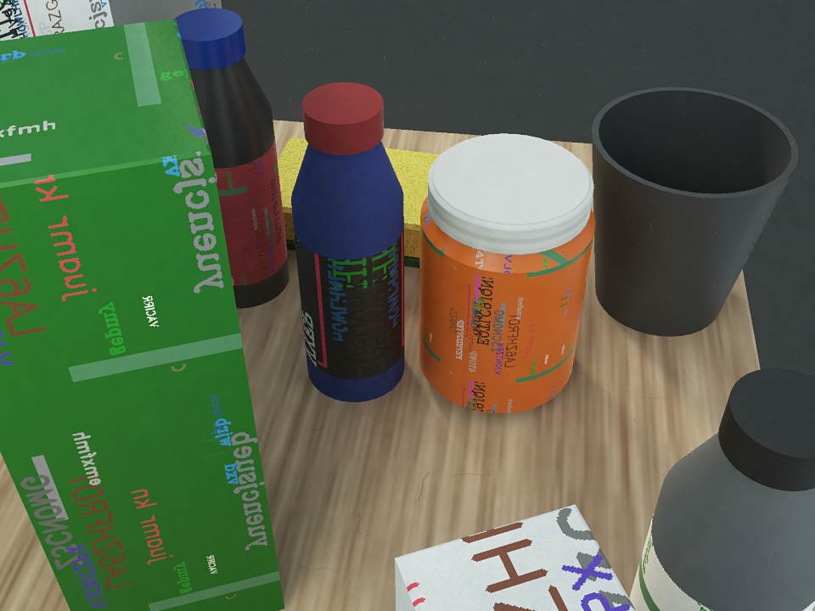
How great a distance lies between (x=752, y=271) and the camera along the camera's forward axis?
1780 millimetres

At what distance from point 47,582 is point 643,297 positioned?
0.925ft

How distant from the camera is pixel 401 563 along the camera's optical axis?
0.553 ft

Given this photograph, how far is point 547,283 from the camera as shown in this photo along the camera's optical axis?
37.8cm

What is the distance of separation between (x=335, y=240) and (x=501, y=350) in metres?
0.082

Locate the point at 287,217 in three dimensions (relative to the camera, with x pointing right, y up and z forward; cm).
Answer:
(-6.2, 4.5, 50.3)

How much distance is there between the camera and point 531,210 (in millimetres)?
368

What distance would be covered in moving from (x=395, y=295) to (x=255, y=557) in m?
0.126

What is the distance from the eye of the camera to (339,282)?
1.281ft

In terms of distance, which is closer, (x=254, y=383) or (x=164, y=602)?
(x=164, y=602)

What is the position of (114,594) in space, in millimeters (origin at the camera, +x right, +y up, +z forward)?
(-98, -97, 326)

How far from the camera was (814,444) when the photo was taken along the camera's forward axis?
237 millimetres

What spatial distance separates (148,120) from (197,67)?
0.178 meters

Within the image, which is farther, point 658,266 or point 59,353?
point 658,266

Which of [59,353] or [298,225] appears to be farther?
[298,225]

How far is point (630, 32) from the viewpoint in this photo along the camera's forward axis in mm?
2466

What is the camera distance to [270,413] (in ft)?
1.422
